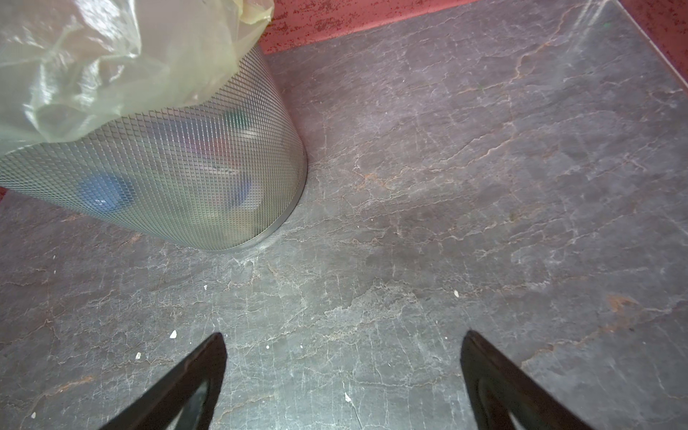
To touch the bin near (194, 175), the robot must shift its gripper 12.0 cm left, 1.9 cm up and 13.4 cm forward.
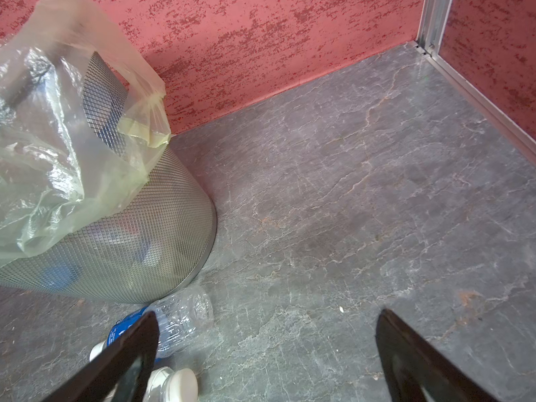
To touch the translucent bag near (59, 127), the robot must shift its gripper 12.8 cm left, 5.9 cm up and 8.6 cm forward.
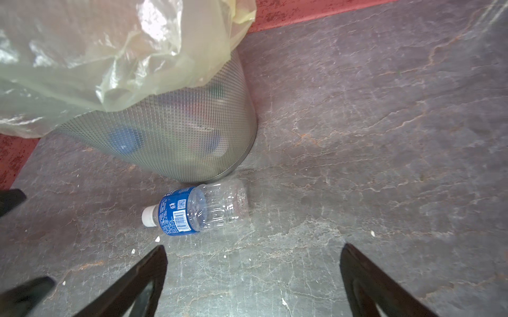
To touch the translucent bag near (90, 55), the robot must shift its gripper 7.5 cm left, 8.8 cm up and 3.6 cm forward.
